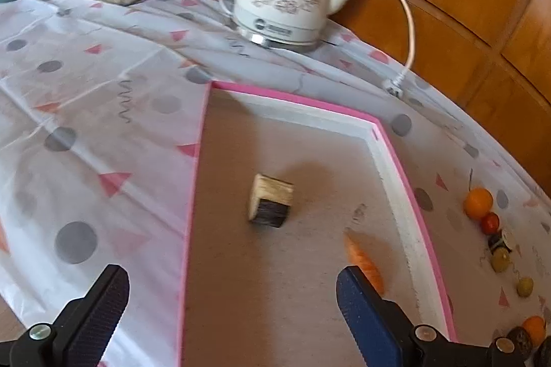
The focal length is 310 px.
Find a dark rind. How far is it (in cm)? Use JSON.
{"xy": [271, 204], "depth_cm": 20.5}
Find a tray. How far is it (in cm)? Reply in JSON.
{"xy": [327, 193], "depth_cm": 26.0}
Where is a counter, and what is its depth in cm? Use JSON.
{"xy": [43, 115], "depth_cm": 25.3}
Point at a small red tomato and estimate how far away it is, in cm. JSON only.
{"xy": [491, 223], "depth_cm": 28.2}
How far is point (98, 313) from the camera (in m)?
0.08
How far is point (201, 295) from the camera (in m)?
0.18
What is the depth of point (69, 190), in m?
0.21
